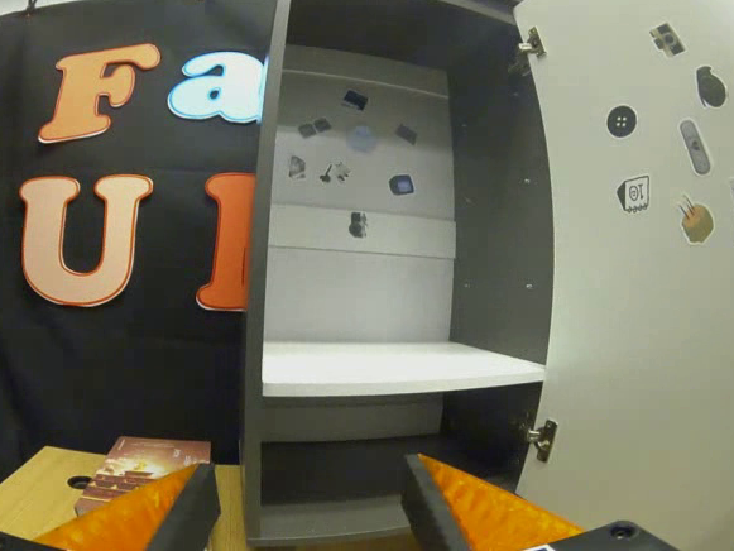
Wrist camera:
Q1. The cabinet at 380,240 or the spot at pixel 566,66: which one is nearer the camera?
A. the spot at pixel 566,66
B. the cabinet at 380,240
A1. A

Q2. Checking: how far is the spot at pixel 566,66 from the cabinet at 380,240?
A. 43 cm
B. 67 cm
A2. A

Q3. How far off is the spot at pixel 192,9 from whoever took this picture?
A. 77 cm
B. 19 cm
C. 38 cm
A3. A

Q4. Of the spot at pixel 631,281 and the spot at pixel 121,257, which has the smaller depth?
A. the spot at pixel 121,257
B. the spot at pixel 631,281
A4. B

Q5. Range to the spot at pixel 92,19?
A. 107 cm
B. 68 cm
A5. B

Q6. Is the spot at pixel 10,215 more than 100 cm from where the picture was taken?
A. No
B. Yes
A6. A

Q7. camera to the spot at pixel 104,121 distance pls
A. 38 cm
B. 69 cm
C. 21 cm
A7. B

